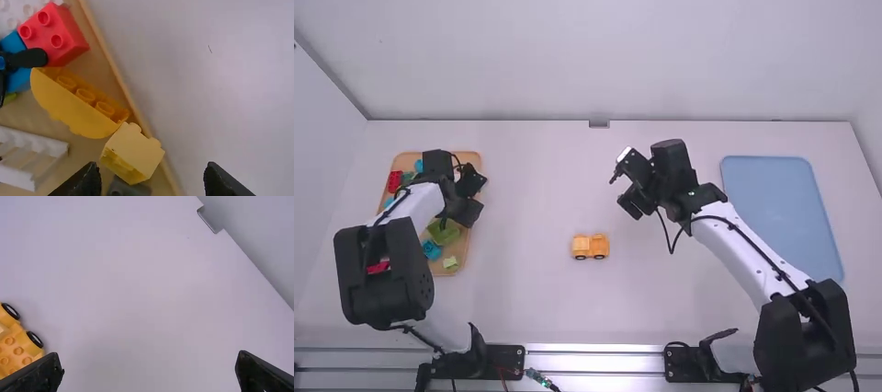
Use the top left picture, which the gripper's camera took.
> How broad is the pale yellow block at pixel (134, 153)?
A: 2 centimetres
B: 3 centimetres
B: 3 centimetres
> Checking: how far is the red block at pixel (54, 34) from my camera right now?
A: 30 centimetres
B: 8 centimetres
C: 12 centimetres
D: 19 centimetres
C: 12 centimetres
